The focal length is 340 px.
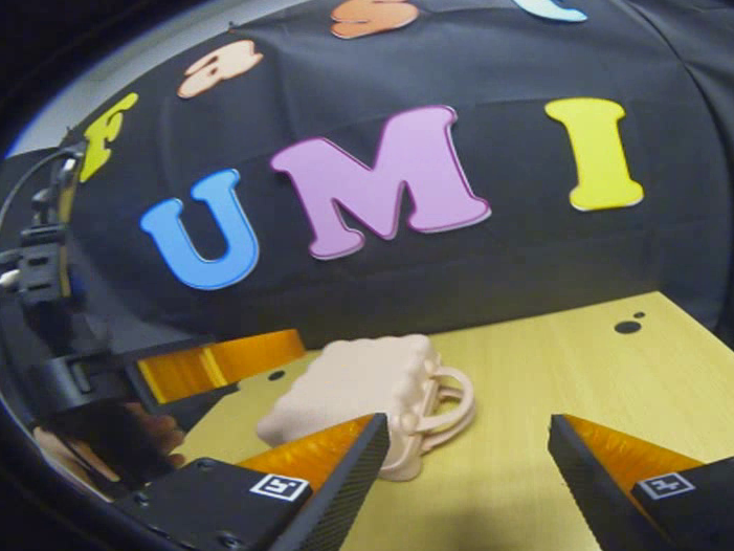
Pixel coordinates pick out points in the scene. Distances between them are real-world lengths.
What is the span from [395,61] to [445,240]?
0.44 metres

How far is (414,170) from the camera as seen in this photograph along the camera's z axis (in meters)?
0.60

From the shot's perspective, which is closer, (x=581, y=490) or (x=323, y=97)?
(x=581, y=490)

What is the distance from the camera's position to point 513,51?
0.48 m

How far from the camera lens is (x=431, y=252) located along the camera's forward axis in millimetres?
656

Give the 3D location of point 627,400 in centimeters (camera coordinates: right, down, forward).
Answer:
(37.0, 21.0, 34.7)

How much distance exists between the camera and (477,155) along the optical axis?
565mm

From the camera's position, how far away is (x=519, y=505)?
0.907ft

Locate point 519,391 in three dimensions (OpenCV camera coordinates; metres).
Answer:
(0.248, 0.222, 0.487)

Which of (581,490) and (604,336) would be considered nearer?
(581,490)

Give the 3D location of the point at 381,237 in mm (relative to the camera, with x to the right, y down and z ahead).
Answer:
(27, -86, 662)

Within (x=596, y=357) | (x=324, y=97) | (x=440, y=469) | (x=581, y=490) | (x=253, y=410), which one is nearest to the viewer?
(x=581, y=490)

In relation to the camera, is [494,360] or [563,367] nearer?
[563,367]

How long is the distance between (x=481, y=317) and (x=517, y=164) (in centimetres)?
38.4

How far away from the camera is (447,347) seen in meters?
0.72

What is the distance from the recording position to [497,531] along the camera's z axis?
0.25 m

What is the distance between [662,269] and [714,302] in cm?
25.1

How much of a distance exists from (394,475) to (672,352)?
518mm

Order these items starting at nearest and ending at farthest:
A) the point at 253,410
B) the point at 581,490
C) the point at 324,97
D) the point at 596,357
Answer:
the point at 581,490 → the point at 596,357 → the point at 324,97 → the point at 253,410

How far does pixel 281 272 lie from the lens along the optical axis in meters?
0.74

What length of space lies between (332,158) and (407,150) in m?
0.15

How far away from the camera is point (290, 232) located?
0.70m

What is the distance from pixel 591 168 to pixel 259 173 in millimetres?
682
